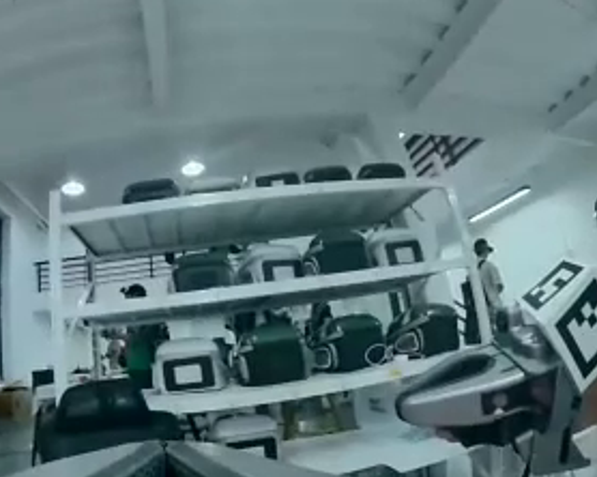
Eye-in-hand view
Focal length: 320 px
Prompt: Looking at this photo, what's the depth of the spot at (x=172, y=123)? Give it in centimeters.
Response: 198.0 centimeters

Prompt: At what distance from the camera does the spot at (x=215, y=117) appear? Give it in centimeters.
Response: 208.9 centimeters

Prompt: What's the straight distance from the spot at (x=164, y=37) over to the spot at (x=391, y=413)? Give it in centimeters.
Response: 220.6 centimeters

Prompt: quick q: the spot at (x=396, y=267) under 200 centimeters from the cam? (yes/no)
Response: yes

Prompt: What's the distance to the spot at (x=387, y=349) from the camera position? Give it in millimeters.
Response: 1550 millimeters

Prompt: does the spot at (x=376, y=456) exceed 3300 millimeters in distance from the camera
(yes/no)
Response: no

